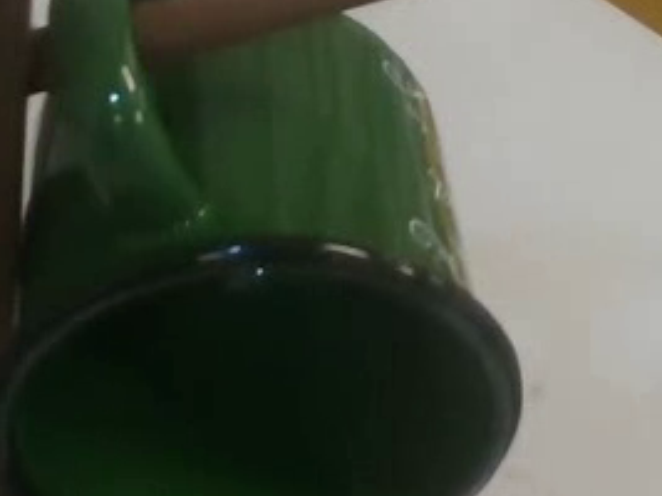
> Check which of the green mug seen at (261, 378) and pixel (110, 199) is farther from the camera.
the green mug seen at (261, 378)
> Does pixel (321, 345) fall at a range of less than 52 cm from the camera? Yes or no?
yes
